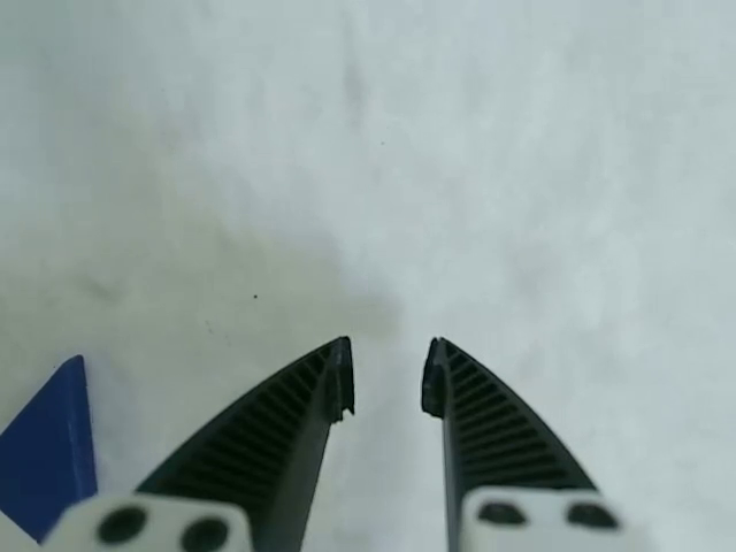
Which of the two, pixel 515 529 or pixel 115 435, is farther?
pixel 115 435

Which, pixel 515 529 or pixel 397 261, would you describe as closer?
pixel 515 529

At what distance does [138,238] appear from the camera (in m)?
0.140

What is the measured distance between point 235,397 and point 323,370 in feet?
0.141

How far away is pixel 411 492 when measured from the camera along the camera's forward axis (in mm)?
147

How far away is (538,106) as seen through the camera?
131mm

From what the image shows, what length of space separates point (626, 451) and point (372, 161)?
10.4 centimetres

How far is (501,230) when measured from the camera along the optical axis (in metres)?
0.135

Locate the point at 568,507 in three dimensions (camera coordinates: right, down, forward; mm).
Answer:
(28, 34, 77)

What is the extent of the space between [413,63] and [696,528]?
0.487 ft

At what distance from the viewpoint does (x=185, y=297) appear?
14.2 centimetres

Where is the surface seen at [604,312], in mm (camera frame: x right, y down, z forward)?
(59, 9, 137)

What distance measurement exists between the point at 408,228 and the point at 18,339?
114 millimetres

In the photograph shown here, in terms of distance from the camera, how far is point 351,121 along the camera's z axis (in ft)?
0.437

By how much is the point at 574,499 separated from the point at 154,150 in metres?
0.125

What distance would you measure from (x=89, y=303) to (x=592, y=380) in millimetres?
139

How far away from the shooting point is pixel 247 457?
8.8 cm

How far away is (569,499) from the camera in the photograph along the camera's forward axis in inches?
3.08

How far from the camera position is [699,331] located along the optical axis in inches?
5.39

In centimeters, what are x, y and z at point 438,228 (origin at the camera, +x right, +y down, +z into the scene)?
(1.5, -1.3, 13.6)

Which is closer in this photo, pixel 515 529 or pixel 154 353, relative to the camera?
pixel 515 529
